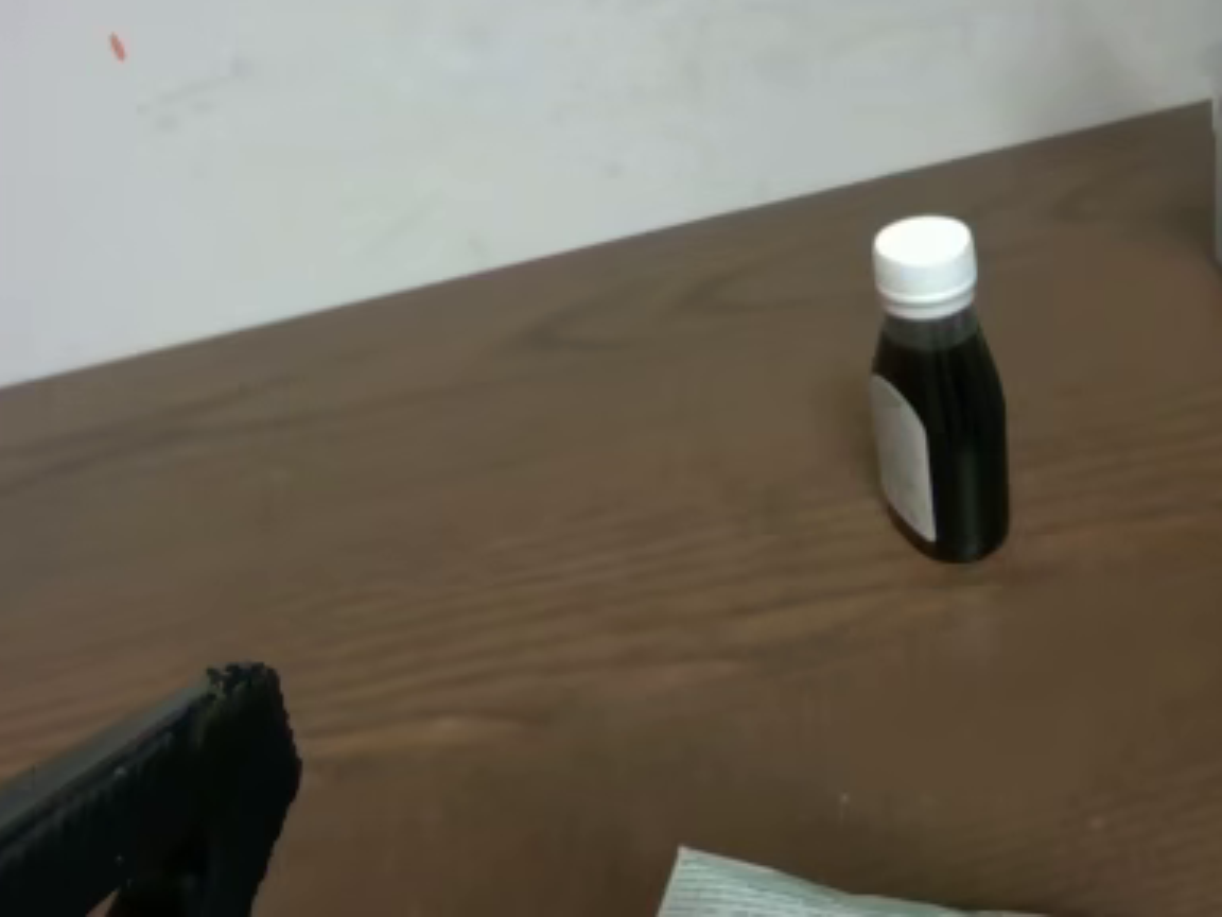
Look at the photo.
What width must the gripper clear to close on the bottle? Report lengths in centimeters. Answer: 3.9cm
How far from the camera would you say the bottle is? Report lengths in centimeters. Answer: 31.3cm
